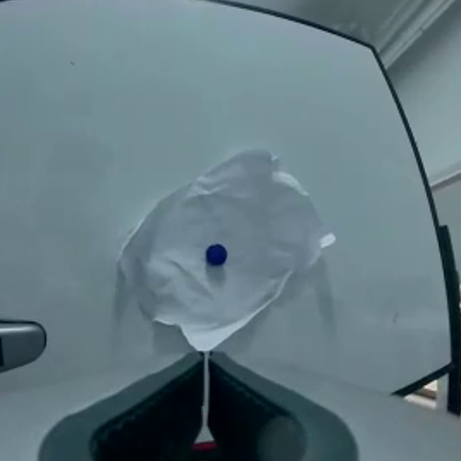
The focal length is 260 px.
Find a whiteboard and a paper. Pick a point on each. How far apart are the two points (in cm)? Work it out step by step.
Whiteboard: at (54, 116), depth: about 36.3 cm
Paper: at (248, 207), depth: about 38.3 cm
Offset across the image: about 34.0 cm
Depth offset = 38.3 - 36.3 = 2.0 cm
Total distance = sqrt(offset across the image^2 + depth offset^2) = sqrt(34.0^2 + 2.0^2) = 34.1 cm
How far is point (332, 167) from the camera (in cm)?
44.5
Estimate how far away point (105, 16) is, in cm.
43.6
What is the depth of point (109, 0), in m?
0.45
